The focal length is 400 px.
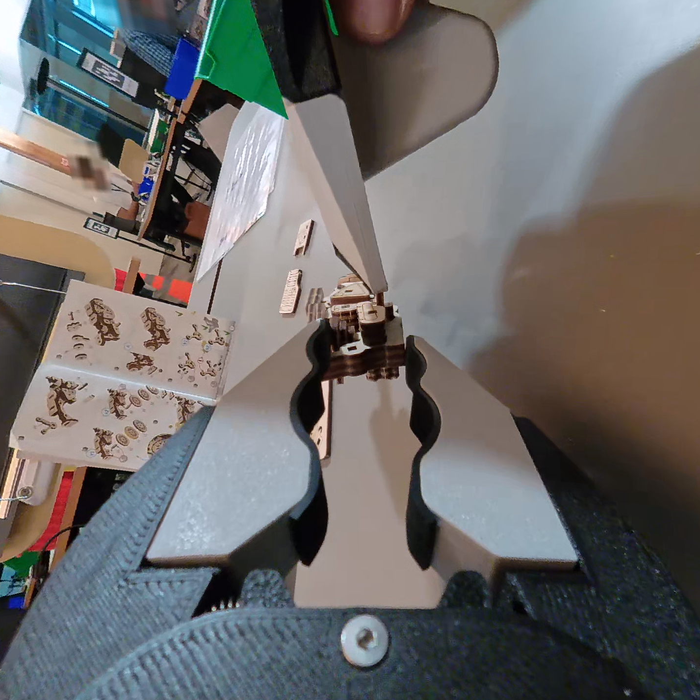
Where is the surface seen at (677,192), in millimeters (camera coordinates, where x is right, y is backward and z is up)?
(99, -116, 47)

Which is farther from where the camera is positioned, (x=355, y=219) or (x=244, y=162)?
(x=244, y=162)

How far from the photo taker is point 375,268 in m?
0.14

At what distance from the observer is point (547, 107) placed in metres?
0.17

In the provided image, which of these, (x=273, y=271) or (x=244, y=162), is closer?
(x=273, y=271)

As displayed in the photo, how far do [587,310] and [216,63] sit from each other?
1.287 feet

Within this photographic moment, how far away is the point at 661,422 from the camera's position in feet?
0.34

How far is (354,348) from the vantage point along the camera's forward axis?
0.14 meters

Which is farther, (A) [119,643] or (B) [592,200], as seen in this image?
(B) [592,200]

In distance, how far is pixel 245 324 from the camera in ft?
1.40

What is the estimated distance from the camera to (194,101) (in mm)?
2383

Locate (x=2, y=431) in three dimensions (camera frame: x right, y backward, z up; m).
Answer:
(-0.336, -0.398, -0.081)

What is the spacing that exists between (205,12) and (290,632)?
2.68 metres

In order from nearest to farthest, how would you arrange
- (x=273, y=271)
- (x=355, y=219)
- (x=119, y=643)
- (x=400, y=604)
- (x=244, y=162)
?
(x=119, y=643) < (x=355, y=219) < (x=400, y=604) < (x=273, y=271) < (x=244, y=162)

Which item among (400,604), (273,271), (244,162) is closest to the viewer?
(400,604)

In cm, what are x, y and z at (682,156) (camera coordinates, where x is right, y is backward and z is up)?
(10.1, -11.8, 5.8)

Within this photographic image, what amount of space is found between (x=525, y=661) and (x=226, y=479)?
0.186 feet

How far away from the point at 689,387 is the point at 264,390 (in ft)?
0.37

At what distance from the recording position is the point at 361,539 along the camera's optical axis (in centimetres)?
19.2

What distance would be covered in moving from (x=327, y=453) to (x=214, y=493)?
0.16 metres

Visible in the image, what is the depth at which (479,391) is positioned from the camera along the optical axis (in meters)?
0.10

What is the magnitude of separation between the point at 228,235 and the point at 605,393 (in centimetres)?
55.5

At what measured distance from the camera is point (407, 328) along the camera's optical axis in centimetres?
20.5
